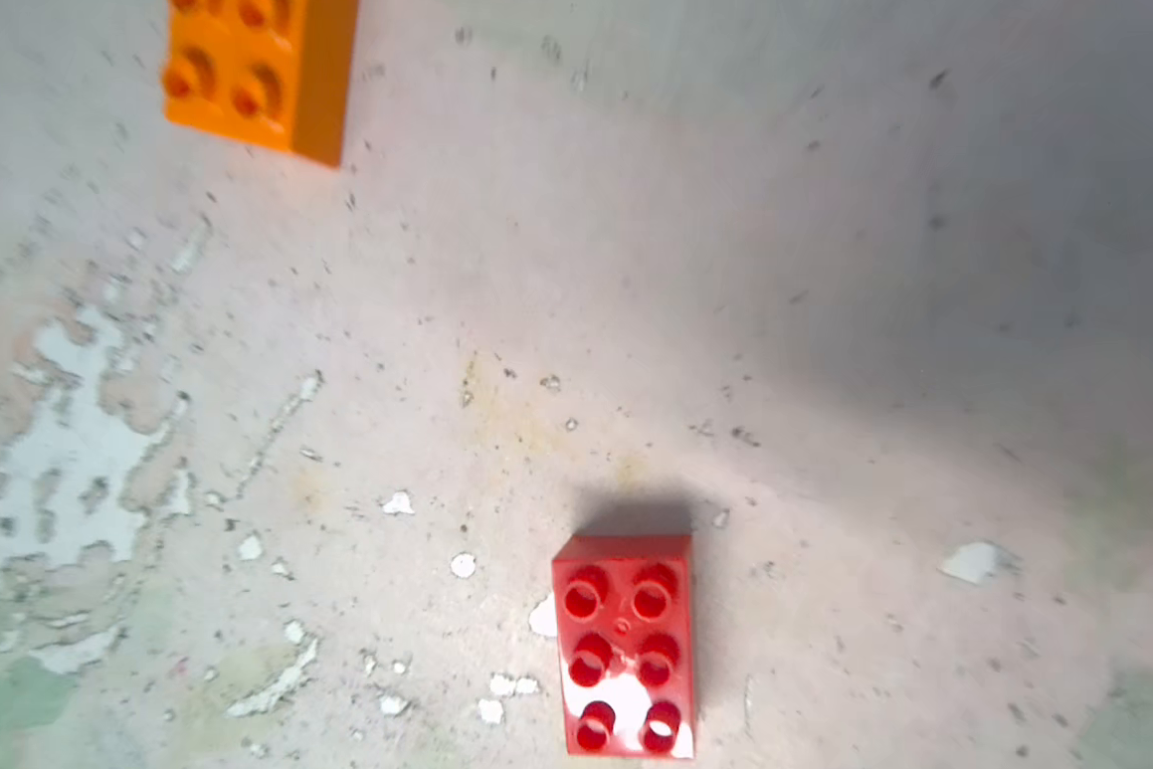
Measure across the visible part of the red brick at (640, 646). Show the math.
Real size ≈ 3.0 cm
Edges: (559, 649), (691, 645)
Apparent size = √((691 - 559)² + (649 - 645)²) = 132 px
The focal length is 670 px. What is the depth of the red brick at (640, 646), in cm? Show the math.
Distance from the camera = focal length × real size / apparent size = 670 × 3.0 / 132 = 15.2 cm
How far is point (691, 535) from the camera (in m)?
0.167
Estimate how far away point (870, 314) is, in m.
0.151
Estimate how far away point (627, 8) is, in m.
0.148
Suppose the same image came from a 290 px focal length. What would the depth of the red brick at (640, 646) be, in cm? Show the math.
Distance from the camera = focal length × real size / apparent size = 290 × 3.0 / 132 = 6.6 cm
